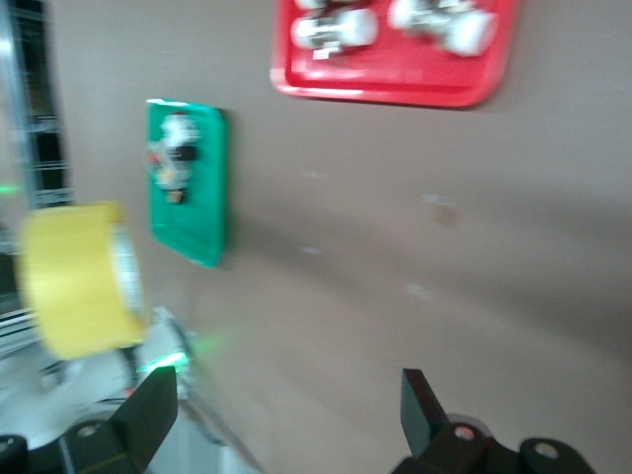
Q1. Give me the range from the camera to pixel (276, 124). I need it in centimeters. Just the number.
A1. 65.5

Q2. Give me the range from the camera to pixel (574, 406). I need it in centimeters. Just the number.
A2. 43.3

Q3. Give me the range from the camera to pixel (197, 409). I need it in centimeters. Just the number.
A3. 105.1

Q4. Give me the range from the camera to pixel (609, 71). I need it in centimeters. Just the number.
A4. 35.8

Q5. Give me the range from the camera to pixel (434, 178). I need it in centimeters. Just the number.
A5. 49.0

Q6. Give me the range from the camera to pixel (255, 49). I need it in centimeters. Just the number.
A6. 65.2

